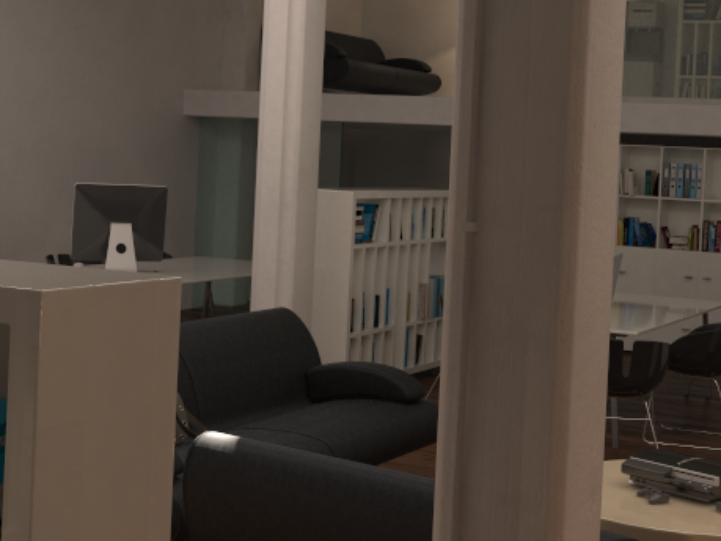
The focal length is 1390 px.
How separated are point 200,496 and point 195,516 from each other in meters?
0.10

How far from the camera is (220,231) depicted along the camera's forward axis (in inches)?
755

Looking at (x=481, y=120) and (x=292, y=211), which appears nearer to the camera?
(x=481, y=120)

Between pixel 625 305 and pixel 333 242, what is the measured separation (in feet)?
9.12

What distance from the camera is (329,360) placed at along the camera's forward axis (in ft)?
41.5

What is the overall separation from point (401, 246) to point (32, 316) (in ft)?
33.8

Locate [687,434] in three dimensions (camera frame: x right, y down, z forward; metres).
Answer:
(2.77, 1.39, 11.72)

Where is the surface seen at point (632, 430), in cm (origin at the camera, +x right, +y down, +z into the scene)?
(232, 136, 1185)

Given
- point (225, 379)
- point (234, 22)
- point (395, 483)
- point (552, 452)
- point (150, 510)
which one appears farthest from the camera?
point (234, 22)

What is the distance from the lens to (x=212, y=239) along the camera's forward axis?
19251 mm

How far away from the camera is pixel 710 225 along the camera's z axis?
628 inches

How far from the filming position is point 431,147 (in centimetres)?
2251

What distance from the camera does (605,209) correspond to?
413 cm

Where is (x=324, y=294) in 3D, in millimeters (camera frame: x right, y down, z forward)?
(-317, 214, 12627)

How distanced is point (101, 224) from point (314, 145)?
290 centimetres

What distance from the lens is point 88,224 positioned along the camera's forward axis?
45.4ft

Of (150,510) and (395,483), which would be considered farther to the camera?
(395,483)

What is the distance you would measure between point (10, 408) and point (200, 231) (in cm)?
1609

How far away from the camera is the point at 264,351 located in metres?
9.46

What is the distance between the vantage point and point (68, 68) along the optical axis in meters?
16.8

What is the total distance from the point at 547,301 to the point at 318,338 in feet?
28.9

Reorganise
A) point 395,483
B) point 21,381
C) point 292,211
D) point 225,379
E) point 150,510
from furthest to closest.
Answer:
1. point 292,211
2. point 225,379
3. point 395,483
4. point 150,510
5. point 21,381

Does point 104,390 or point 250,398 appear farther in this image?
point 250,398
